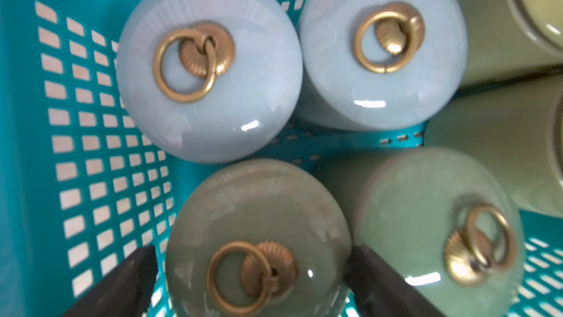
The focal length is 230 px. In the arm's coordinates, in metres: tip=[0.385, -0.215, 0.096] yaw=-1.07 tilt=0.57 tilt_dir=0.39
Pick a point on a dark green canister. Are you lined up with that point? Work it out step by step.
Dark green canister: pixel (256, 246)
Spot straight below the gripper: (250, 258)
Offset right in the picture ≈ 0.001 m
Offset up in the picture ≈ 0.011 m
Picture right, in the arm's axes = (cos(yaw), sin(yaw)) = (cos(-1.07), sin(-1.07)) = (0.480, -0.877)
Picture up, in the arm's axes = (-sin(yaw), cos(yaw)) = (0.877, 0.480)
Move = offset right × picture right + offset up × picture up = 0.001 × (0.480, -0.877) + 0.011 × (0.877, 0.480) = (0.010, 0.004) m
Target = tip + move = (0.385, -0.215) + (0.010, 0.004) = (0.395, -0.211) m
Length of the move = √(0.010² + 0.004²) = 0.011 m
Lined up (within 0.02 m)? 0.011 < 0.02, so yes
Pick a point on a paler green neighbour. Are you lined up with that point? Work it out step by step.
Paler green neighbour: pixel (439, 239)
Spot straight below the gripper: (250, 258)
Offset right in the picture ≈ 0.080 m
Offset up in the picture ≈ 0.008 m
Picture right, in the arm's axes = (cos(yaw), sin(yaw)) = (cos(-1.07), sin(-1.07)) = (0.480, -0.877)
Picture up, in the arm's axes = (-sin(yaw), cos(yaw)) = (0.877, 0.480)
Move = offset right × picture right + offset up × picture up = 0.080 × (0.480, -0.877) + 0.008 × (0.877, 0.480) = (0.045, -0.066) m
Target = tip + move = (0.385, -0.215) + (0.045, -0.066) = (0.430, -0.281) m
Length of the move = √(0.045² + (-0.066)²) = 0.080 m
Lined up (within 0.02 m)? 0.080 ≥ 0.02, so no
